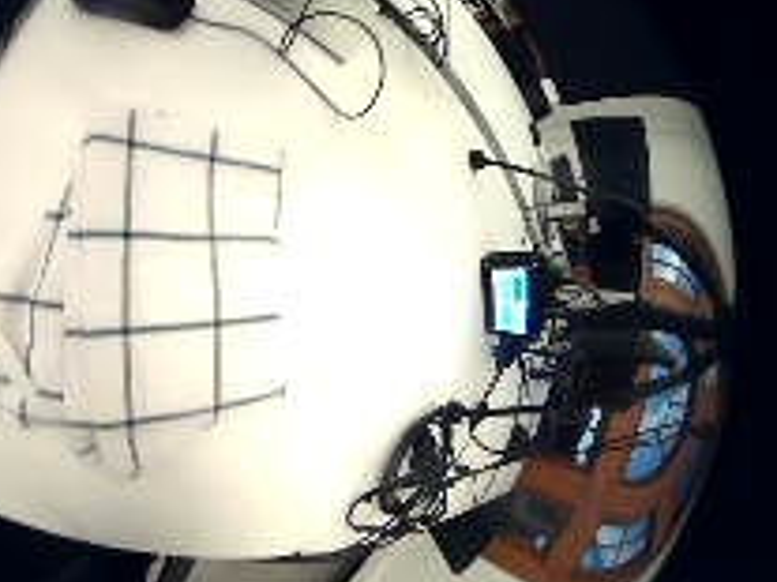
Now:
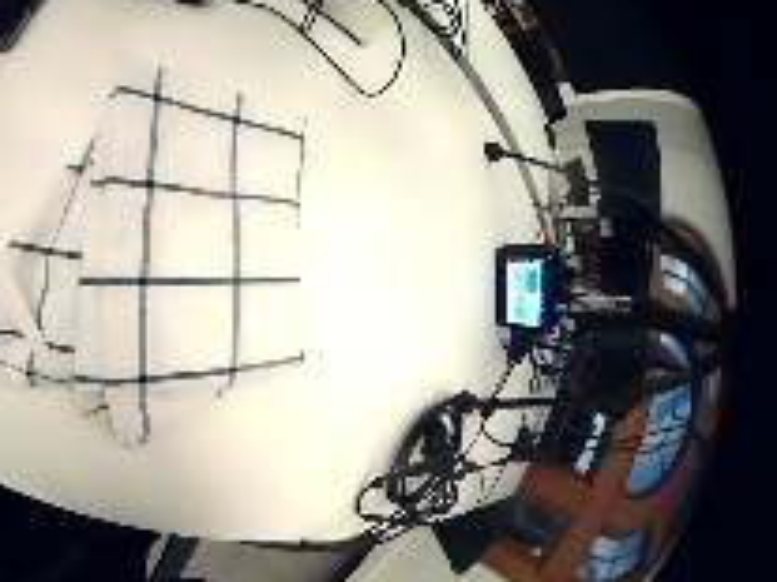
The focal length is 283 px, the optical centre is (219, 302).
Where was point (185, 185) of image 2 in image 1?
[163, 232]
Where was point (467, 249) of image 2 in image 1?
[451, 260]
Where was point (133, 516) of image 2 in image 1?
[131, 541]
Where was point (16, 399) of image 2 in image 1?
[12, 439]
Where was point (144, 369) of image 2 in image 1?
[131, 413]
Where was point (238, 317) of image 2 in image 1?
[220, 358]
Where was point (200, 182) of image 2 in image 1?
[178, 226]
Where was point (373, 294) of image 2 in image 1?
[356, 319]
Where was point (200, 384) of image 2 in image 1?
[187, 423]
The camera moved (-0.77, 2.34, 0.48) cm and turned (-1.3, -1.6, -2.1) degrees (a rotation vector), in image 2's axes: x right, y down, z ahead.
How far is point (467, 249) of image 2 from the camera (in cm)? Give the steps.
Same point in image 1: (451, 260)
Lens distortion: too large to triangulate
Depth by eye ≈ 31.0 cm
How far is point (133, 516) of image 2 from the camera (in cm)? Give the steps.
Same point in image 1: (131, 541)
Lens distortion: too large to triangulate
Depth by eye ≈ 19.4 cm
